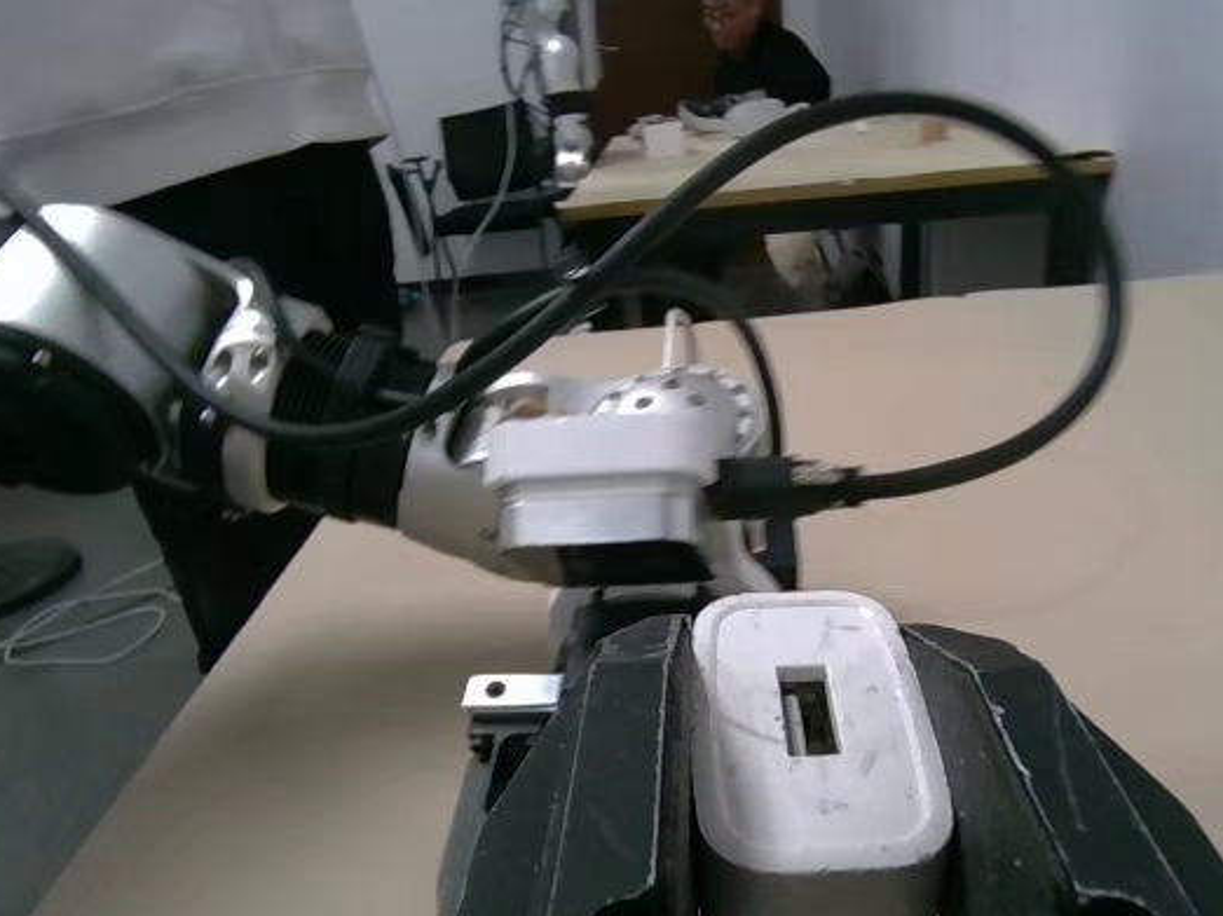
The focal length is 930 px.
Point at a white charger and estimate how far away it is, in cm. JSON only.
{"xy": [821, 790], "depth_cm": 8.1}
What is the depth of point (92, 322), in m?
0.240
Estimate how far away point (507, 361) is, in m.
0.187
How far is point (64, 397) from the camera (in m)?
0.232
